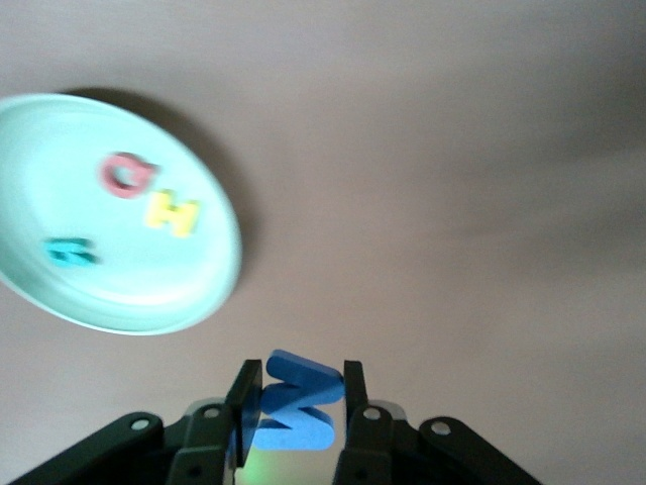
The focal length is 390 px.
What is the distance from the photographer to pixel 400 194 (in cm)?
29.4

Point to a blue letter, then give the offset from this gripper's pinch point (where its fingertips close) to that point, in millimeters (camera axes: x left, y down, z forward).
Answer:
[295,402], offset (1, -7, -26)

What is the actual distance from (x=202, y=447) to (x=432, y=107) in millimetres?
240

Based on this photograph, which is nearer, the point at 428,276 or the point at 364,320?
the point at 428,276

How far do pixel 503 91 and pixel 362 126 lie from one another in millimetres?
94

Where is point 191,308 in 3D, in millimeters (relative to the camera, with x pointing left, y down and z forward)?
(114, 52, 329)

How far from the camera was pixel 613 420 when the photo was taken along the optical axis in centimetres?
44.2

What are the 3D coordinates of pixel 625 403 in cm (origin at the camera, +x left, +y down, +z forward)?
(-32.9, 17.2, 42.7)

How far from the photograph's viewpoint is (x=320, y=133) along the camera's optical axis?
270 millimetres

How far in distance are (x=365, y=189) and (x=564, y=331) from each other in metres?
0.247

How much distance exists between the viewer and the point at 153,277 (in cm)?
32.9

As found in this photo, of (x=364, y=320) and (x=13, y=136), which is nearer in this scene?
(x=13, y=136)

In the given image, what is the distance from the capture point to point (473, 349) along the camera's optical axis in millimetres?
383

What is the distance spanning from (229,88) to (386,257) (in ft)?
0.569

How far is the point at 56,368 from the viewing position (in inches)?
15.71

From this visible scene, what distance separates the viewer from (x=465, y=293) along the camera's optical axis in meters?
0.345

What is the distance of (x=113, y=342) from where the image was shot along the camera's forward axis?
0.379m

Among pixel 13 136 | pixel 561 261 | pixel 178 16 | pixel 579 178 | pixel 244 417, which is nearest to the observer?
pixel 244 417
